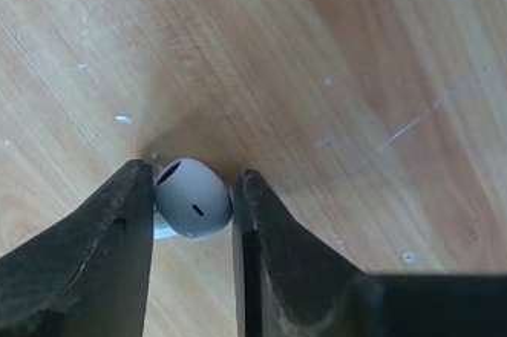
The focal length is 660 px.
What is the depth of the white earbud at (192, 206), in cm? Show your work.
True size ≈ 1.9 cm
Edges: (189, 158), (195, 237)
Size in pixels = √((195 − 189)² + (237 − 158)²) = 79 px
Distance = focal length × true size ÷ size in pixels = 660 × 1.9 ÷ 79 = 15.9 cm
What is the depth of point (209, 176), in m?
0.147
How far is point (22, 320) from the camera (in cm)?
6.1
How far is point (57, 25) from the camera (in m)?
0.135
